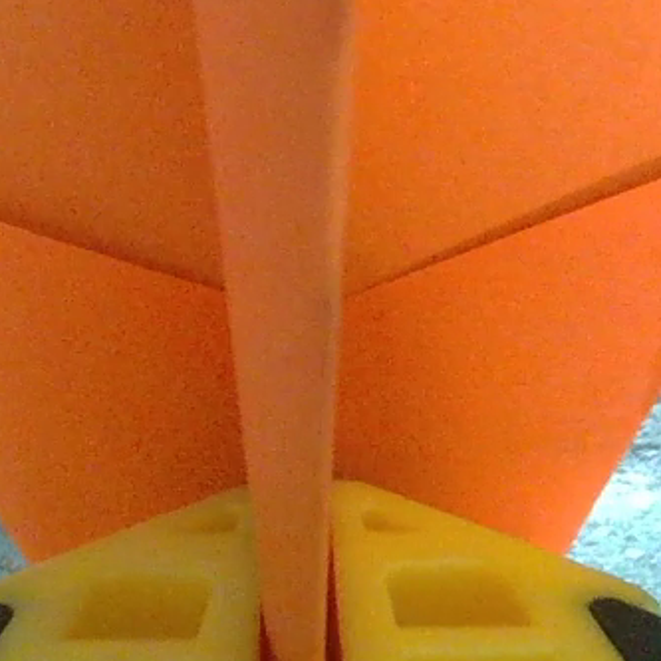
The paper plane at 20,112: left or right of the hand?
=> That's left.
